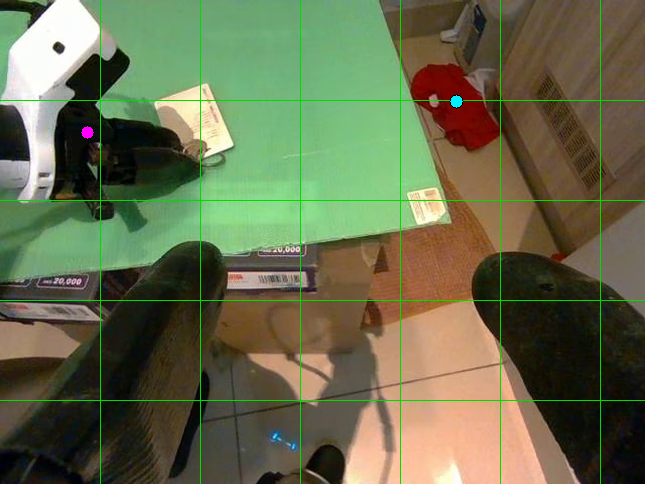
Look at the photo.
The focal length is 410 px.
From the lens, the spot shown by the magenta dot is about 0.233m away.
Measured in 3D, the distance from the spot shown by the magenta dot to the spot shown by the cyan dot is 0.926m.
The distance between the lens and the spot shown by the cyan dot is 0.986m.
